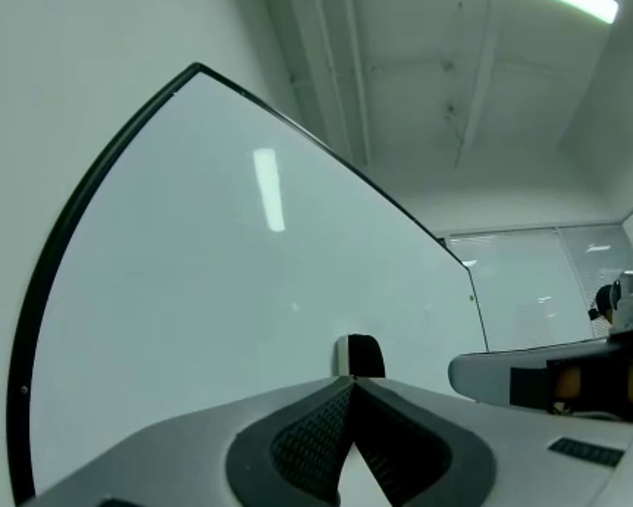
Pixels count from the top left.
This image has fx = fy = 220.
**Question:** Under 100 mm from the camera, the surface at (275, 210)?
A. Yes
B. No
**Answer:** B. No

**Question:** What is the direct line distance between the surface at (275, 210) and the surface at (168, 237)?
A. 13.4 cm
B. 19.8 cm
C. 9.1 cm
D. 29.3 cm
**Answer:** A. 13.4 cm

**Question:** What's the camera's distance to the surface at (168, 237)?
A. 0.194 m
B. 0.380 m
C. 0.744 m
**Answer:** A. 0.194 m

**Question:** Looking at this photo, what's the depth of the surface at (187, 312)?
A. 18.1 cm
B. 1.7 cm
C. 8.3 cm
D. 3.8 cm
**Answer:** A. 18.1 cm

